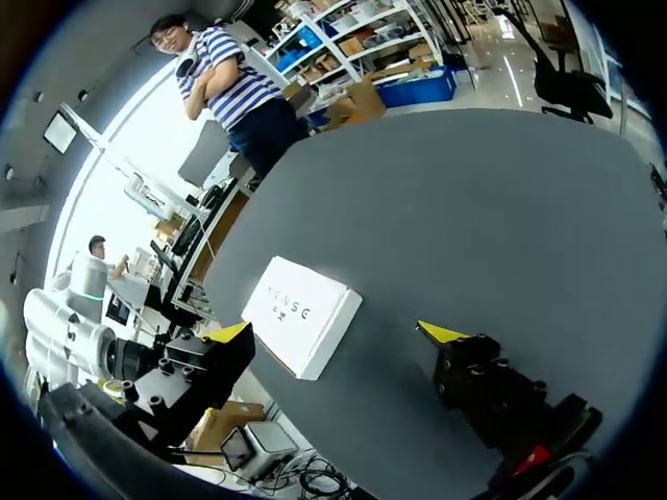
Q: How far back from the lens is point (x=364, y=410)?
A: 8.4 inches
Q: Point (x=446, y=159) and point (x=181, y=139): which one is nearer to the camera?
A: Point (x=446, y=159)
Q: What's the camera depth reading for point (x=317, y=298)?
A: 11.3 inches
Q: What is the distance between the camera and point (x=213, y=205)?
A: 50.6 inches
